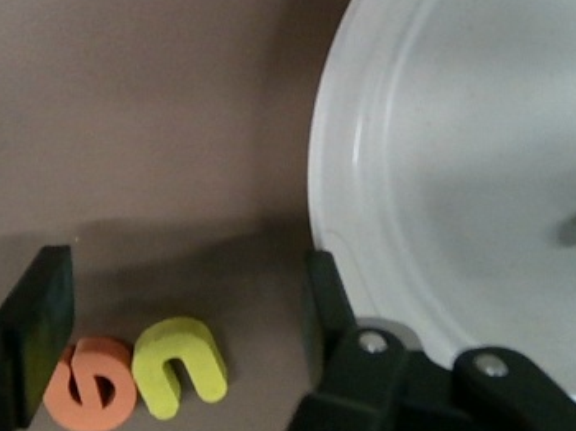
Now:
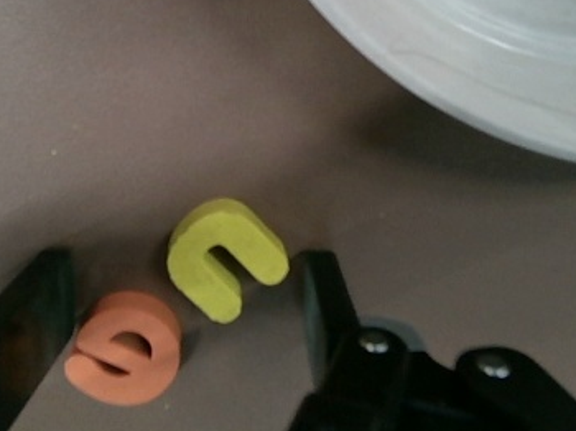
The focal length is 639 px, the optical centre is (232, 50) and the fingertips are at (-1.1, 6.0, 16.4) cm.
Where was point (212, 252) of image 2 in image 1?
[171, 363]
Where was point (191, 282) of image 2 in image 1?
[146, 381]
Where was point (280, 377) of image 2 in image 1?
out of view
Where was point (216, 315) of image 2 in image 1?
[156, 411]
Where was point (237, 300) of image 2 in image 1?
[176, 404]
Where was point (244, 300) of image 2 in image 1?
[181, 407]
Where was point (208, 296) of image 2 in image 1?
[155, 395]
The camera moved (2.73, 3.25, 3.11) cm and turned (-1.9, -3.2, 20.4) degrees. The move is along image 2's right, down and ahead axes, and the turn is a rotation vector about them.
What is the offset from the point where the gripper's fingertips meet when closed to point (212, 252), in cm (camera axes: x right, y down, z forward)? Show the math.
Match in image 1: (171, 363)
Lens distortion: small
Corrected for the turn = (171, 363) rotated by (1.9, 3.2, -20.4) degrees = (314, 333)
Disparity in x = 314 − 212 = 102 px
Pixels from centre = 314 − 232 = 82 px
Depth = (focal length × move right − pixels from centre × move ahead) ÷ disparity = (639 × 2.73 − 82 × 3.11) ÷ 102 = (1744.47 − 255.02) ÷ 102 = 1489.45 ÷ 102 = 14.6 cm
Right of the camera = (x − centre x) × depth ÷ focal length = (212 − 232) × 14.6 ÷ 639 = -0.5 cm
Down from the camera = (y − centre y) × depth ÷ focal length = (252 − 50) × 14.6 ÷ 639 = 4.6 cm
Offset = (right, down, depth) − fingertips = (-0.5, 4.6, 14.6) − (-1.1, 6.0, 16.4) = (0.6, -1.4, -1.8) cm
Would the fingertips close on that exact spot? maybe
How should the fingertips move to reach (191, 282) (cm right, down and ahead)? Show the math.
Match in image 1: (146, 381)
Lens distortion: small
Corrected for the turn = (146, 381) rotated by (1.9, 3.2, -20.4) degrees = (297, 357)
Disparity in x = 297 − 191 = 106 px
Pixels from centre = 297 − 232 = 65 px
Depth = (focal length × move right − pixels from centre × move ahead) ÷ disparity = (639 × 2.73 − 65 × 3.11) ÷ 106 = (1744.47 − 202.15) ÷ 106 = 1542.32 ÷ 106 = 14.6 cm
Right of the camera = (x − centre x) × depth ÷ focal length = (191 − 232) × 14.6 ÷ 639 = -0.9 cm
Down from the camera = (y − centre y) × depth ÷ focal length = (282 − 50) × 14.6 ÷ 639 = 5.3 cm
Offset = (right, down, depth) − fingertips = (-0.9, 5.3, 14.6) − (-1.1, 6.0, 16.4) = (0.2, -0.7, -1.8) cm
Would the fingertips close on that exact spot? yes
